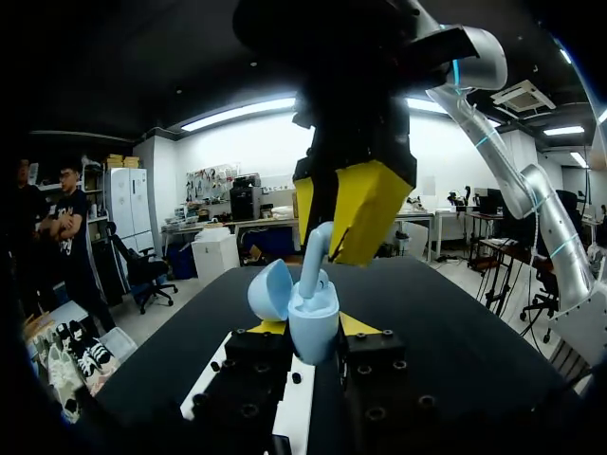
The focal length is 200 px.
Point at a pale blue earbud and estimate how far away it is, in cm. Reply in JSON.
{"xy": [316, 247], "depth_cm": 8.0}
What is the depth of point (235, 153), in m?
2.970
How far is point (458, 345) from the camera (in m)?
0.225
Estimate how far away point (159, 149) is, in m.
2.526
